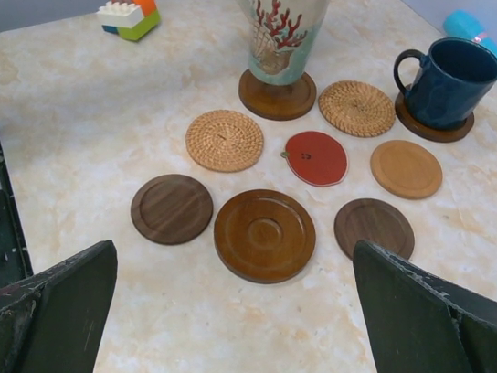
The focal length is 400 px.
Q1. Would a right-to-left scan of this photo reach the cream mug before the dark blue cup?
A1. No

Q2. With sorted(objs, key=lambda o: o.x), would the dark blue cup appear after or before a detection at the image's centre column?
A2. After

